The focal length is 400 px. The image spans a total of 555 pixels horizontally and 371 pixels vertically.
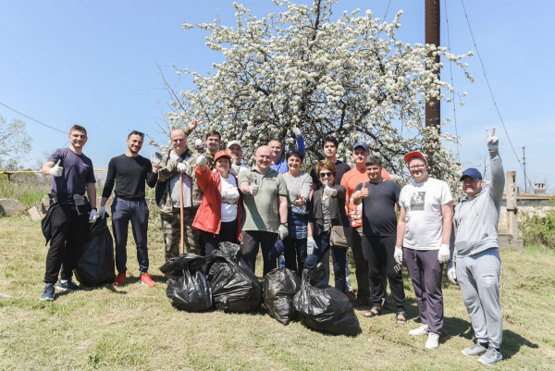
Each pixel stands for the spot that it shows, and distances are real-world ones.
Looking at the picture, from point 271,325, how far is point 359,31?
5.90m

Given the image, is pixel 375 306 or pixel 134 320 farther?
pixel 375 306

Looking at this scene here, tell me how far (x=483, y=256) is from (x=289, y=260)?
2.16 meters

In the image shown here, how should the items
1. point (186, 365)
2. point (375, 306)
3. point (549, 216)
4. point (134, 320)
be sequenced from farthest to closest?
point (549, 216)
point (375, 306)
point (134, 320)
point (186, 365)

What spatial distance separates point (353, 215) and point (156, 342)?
2.71 metres

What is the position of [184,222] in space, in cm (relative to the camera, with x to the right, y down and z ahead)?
(-116, 46, 505)

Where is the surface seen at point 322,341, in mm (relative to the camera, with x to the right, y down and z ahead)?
(433, 1509, 3906)

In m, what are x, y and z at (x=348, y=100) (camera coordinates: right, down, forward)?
(1.36, -1.64, 7.79)

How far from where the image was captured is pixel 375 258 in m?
4.75

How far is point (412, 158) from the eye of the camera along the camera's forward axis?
4453mm

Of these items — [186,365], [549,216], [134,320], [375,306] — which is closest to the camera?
[186,365]

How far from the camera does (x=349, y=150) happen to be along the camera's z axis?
7426 millimetres

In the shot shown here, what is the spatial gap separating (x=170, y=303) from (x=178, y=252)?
86 cm

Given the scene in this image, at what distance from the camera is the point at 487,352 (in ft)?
12.8

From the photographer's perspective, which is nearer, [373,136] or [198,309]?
[198,309]

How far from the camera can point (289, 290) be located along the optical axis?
14.1 ft

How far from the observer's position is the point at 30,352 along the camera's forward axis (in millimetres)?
3336

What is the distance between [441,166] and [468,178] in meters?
4.28

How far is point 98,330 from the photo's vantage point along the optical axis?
3766mm

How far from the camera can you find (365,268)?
522cm

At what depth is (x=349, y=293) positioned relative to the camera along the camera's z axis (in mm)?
5566

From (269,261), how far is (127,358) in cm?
199

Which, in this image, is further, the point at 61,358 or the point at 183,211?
the point at 183,211
